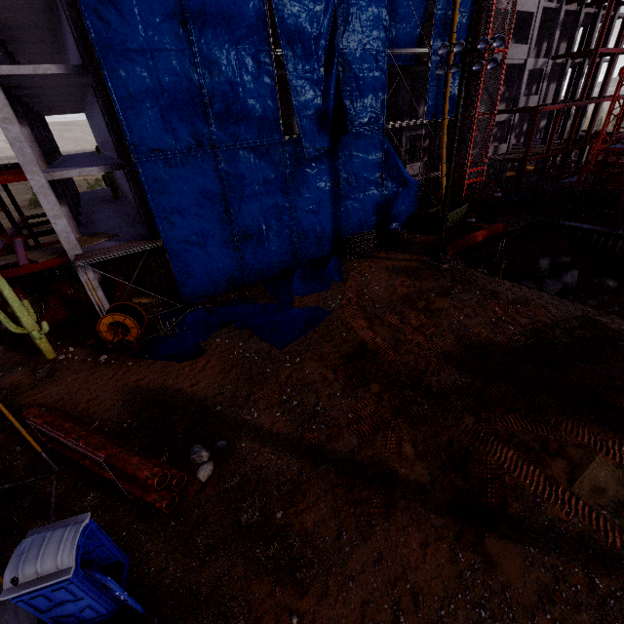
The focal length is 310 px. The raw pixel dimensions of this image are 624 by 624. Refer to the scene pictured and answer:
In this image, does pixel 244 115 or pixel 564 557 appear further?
pixel 244 115

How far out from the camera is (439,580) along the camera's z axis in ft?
22.8

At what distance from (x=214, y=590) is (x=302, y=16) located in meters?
23.0

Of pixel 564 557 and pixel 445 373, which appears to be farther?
pixel 445 373

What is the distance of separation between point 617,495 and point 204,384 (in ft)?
102

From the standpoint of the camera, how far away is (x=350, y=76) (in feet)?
61.0

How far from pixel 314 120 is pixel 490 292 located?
13931mm

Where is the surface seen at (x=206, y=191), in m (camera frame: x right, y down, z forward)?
(-5.69, -6.48, 16.78)

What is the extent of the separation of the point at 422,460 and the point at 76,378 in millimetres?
14631

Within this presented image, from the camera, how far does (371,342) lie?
1427 centimetres

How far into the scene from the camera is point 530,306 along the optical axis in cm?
1555

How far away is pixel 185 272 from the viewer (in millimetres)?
17906

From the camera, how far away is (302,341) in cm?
1479

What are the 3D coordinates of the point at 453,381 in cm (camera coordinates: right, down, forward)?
(547, 269, 1204)

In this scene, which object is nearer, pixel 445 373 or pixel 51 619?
pixel 51 619

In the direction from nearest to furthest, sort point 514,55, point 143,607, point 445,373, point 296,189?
point 143,607 < point 445,373 < point 296,189 < point 514,55

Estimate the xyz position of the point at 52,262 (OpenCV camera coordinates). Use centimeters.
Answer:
(-1323, -251, 1588)

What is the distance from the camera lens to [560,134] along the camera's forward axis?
126 feet

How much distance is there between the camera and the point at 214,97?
1526 cm

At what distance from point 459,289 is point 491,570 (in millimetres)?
13526

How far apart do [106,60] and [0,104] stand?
15.5ft

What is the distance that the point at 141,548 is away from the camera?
7996 millimetres

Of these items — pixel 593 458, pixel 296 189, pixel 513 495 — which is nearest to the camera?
pixel 513 495
